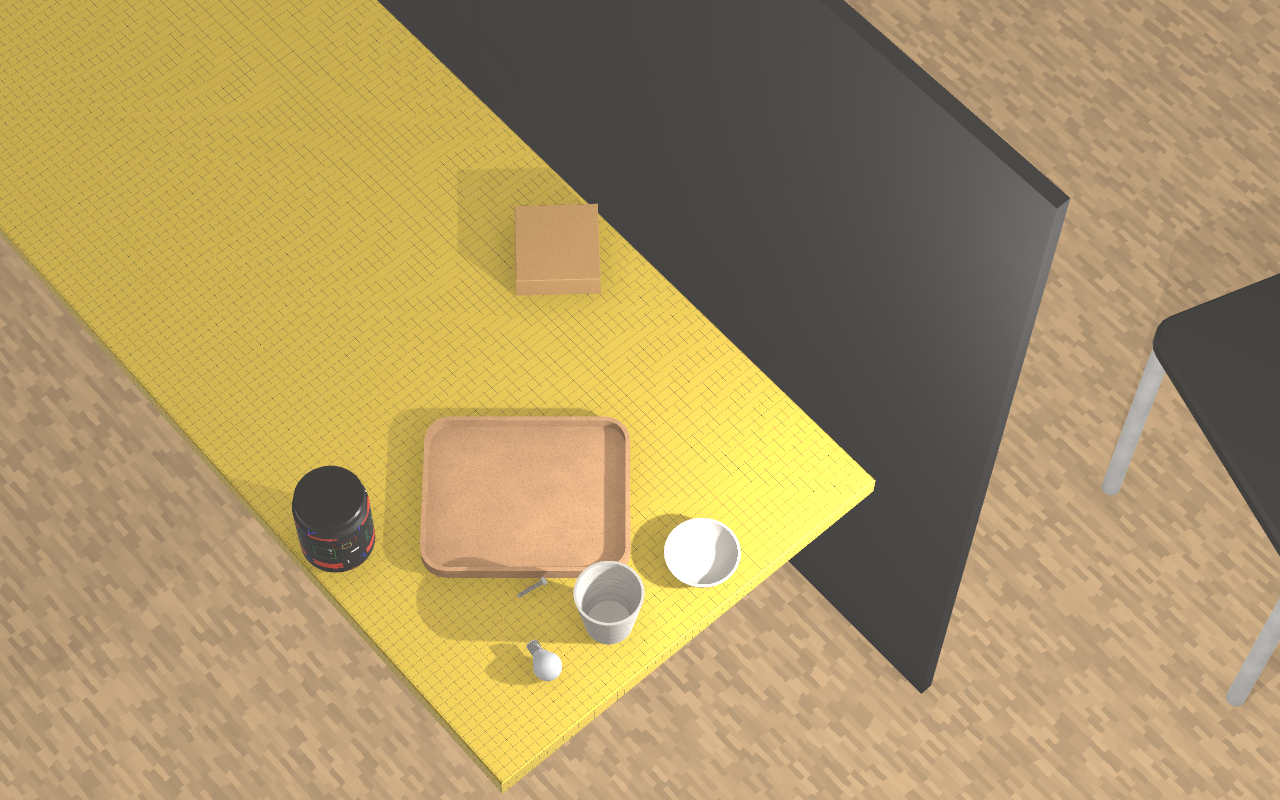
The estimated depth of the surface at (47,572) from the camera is 385 centimetres.
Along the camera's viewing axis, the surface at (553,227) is 300 centimetres out.
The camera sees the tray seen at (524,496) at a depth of 286 centimetres.
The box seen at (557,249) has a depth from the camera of 299 centimetres.
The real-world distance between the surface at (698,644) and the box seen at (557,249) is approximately 100 centimetres.
